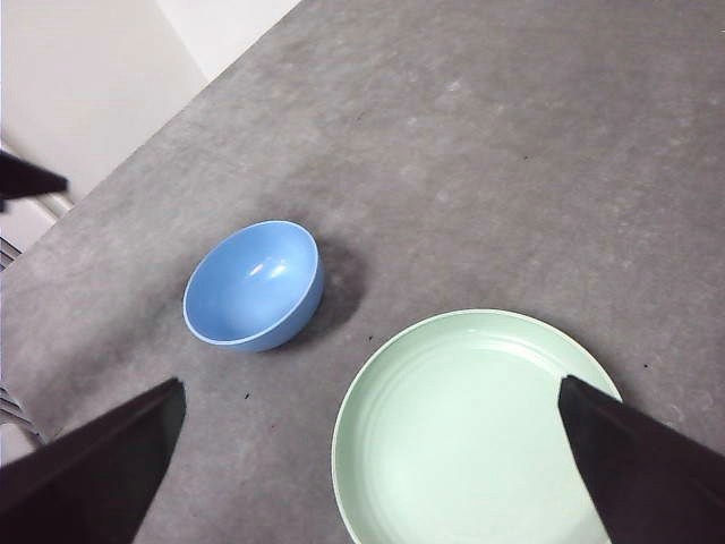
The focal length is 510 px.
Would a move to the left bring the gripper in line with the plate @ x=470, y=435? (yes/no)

no

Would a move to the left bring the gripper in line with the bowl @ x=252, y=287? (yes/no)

yes

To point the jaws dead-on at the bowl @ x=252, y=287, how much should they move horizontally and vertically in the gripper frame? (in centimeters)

left 12 cm, down 13 cm

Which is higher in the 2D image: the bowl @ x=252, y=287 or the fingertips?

the bowl @ x=252, y=287

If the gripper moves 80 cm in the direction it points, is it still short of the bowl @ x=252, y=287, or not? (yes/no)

no

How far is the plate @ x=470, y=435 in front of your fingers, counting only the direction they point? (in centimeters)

~19 cm

